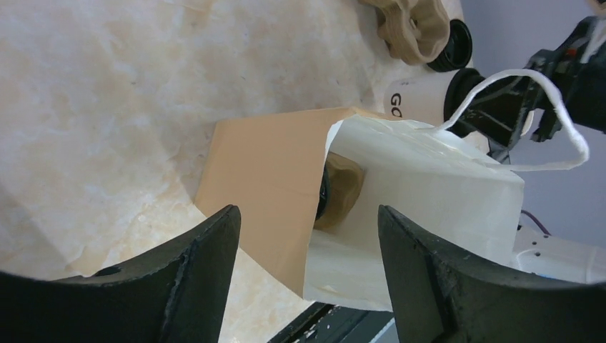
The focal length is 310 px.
The open bag at pixel (268, 175) lies at roughly 22.9 cm from the camera.
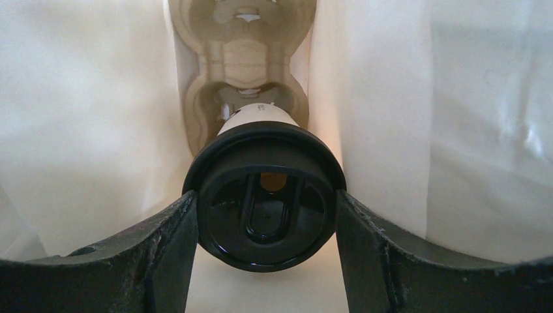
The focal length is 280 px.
The round black plastic lid at pixel (265, 195) lies at roughly 13.7 cm from the camera.
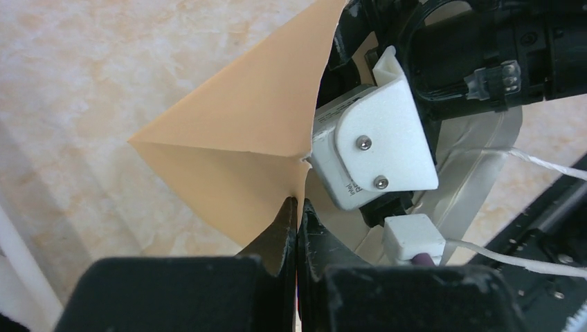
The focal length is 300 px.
The brown paper bag at pixel (236, 138) lies at roughly 13.6 cm from the camera.
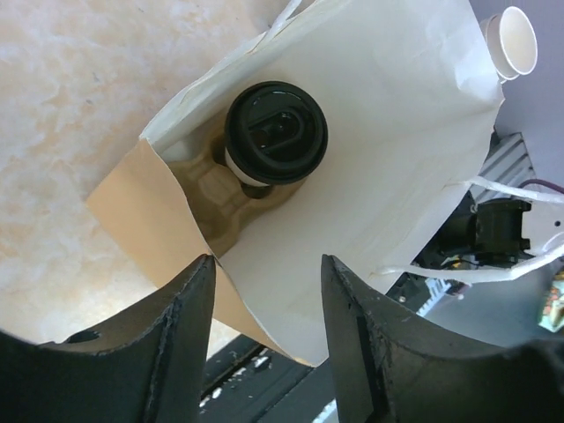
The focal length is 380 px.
The cardboard carrier at pixel (216, 189) lies at roughly 40.0 cm from the camera.
